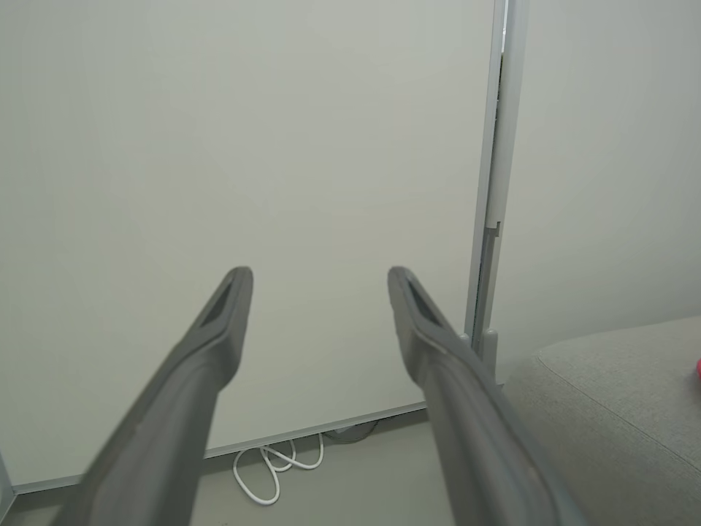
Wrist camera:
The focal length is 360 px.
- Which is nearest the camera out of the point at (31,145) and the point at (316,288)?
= point at (31,145)
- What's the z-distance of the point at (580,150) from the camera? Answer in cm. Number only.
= 83.0
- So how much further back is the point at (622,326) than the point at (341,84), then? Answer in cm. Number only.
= 44.9
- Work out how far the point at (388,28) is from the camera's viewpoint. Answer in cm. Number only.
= 61.7
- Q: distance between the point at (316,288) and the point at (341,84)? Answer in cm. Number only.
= 37.9
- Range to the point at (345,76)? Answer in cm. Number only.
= 61.4
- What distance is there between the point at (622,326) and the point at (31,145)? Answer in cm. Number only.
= 144.0
